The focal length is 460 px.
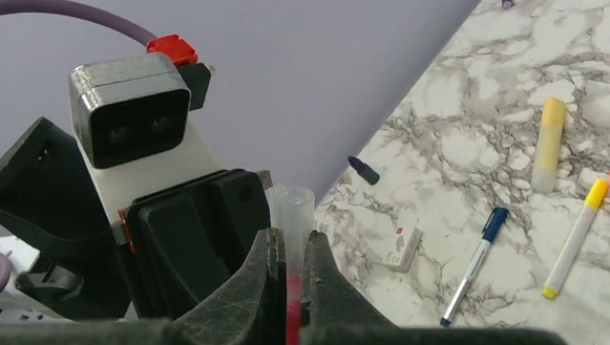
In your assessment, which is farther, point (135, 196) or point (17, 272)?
point (17, 272)

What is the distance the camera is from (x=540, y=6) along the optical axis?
2.104 ft

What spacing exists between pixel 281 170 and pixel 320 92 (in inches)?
5.83

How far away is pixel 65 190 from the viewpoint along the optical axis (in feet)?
0.815

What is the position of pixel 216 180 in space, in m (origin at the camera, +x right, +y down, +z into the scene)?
(-0.040, 0.004, 0.209)

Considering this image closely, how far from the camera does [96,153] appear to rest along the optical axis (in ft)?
0.613

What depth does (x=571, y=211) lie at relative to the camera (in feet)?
1.405

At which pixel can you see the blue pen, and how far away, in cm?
(475, 266), 46.7 cm

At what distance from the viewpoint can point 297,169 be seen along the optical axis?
2.625ft

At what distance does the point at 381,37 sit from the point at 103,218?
64.1 centimetres

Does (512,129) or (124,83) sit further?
(512,129)

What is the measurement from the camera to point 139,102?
6.98 inches

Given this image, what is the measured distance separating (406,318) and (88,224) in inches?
14.28

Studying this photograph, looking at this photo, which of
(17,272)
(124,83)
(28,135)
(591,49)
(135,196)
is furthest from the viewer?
(591,49)

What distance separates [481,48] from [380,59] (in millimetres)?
175

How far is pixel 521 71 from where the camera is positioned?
23.42 inches

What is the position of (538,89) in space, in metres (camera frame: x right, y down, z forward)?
(0.286, -0.102, 0.553)

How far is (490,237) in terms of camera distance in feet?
1.549
